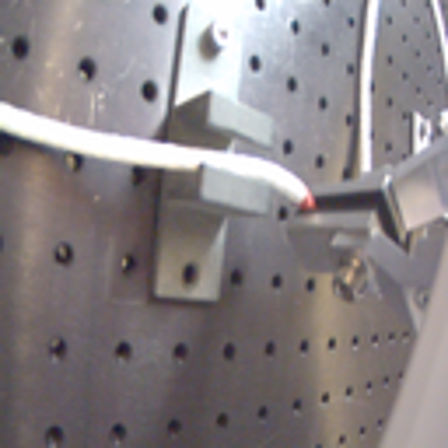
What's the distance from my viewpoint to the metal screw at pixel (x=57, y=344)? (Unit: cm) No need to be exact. 12
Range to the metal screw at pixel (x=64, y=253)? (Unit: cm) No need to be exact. 12
